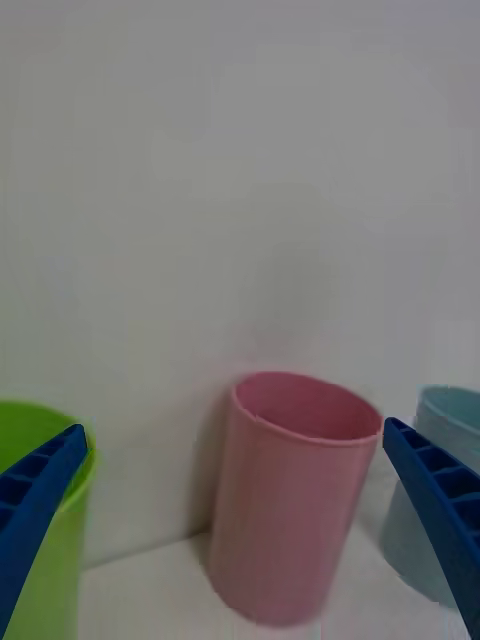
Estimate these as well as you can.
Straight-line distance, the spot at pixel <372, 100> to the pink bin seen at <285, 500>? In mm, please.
My estimate is 450 mm.
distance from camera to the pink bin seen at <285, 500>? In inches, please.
It's roughly 14.2 in from the lens.
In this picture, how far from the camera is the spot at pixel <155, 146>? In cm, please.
Looks like 35.3 cm.
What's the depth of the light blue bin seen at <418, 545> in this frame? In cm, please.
I'd estimate 46.8 cm.
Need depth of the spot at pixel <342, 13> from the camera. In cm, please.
The camera is 41.1 cm from the spot at pixel <342, 13>.
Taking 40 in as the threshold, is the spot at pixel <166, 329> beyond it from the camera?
No.
